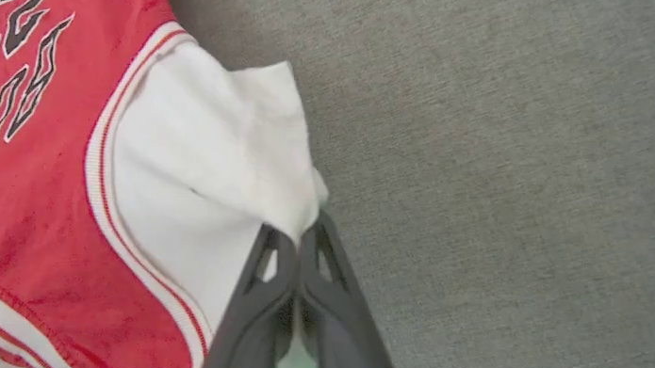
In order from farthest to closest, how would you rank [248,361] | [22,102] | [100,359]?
[22,102], [100,359], [248,361]

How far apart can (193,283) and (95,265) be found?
57 mm

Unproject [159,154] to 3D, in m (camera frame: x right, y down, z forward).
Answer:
(-0.052, -0.009, 0.141)

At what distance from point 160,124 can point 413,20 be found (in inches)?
4.70

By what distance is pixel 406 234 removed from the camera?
0.193 meters

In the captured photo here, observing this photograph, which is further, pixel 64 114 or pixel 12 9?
pixel 12 9

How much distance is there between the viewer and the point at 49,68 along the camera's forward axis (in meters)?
0.231

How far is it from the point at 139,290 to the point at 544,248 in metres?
0.156

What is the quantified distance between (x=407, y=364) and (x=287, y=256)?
0.125m

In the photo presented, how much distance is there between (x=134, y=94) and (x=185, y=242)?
54 millimetres

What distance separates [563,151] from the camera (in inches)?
7.08

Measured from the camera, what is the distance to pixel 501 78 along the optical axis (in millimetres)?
188

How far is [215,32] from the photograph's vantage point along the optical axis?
0.230 m

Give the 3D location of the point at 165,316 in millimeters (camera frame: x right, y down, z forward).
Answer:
(-64, 53, 183)

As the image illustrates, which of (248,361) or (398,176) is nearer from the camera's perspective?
(248,361)

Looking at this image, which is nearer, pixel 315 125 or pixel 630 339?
pixel 630 339

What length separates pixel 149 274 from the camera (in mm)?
162

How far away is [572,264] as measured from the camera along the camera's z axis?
0.177m

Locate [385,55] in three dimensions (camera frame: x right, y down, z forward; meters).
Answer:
(0.025, -0.056, 0.203)

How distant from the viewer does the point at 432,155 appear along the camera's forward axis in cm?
19.3

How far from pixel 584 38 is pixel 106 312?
0.728 feet

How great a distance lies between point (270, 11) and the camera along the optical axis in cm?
22.3

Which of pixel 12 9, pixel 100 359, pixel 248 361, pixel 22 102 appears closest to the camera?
pixel 248 361
